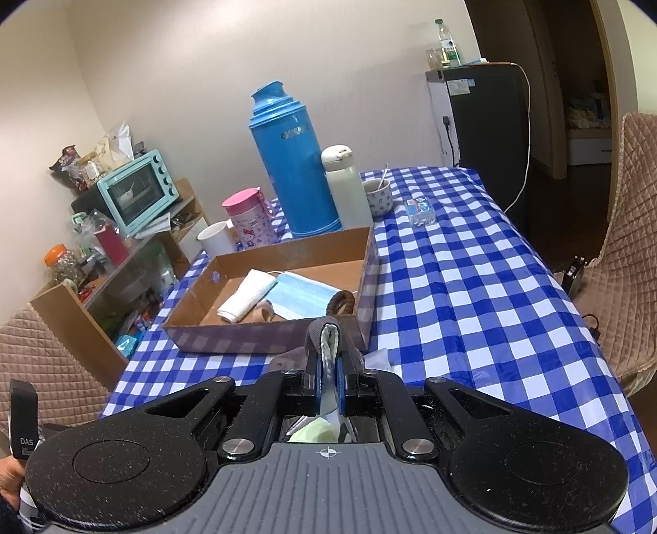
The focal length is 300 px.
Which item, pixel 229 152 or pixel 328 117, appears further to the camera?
pixel 229 152

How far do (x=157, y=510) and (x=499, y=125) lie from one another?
45.20 inches

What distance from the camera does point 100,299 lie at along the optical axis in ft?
3.511

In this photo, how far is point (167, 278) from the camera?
51.06 inches

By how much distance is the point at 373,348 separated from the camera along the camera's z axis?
390 millimetres

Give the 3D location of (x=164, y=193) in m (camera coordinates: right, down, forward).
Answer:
(-0.807, -0.451, 1.325)

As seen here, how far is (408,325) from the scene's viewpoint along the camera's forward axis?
0.401 metres

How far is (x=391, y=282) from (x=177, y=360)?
394 millimetres

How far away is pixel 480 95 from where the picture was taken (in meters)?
0.775

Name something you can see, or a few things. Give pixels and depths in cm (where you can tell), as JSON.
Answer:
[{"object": "folded white cloth", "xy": [246, 298], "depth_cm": 53.6}, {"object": "brown hair tie", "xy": [343, 304]}, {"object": "grey cloth mask", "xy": [329, 329]}, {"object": "blue face mask", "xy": [302, 296], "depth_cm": 51.8}, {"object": "blue thermos", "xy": [294, 164], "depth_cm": 57.9}]

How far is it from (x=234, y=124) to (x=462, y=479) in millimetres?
1473

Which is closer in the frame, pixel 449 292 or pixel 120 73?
pixel 449 292

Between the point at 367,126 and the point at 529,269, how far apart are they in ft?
3.364

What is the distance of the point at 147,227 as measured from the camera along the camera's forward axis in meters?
1.172

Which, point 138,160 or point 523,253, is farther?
point 138,160

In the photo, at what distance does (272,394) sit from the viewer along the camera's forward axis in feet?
0.261

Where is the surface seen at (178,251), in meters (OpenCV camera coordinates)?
(-0.688, -0.152, 1.291)

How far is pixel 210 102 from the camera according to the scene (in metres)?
1.152
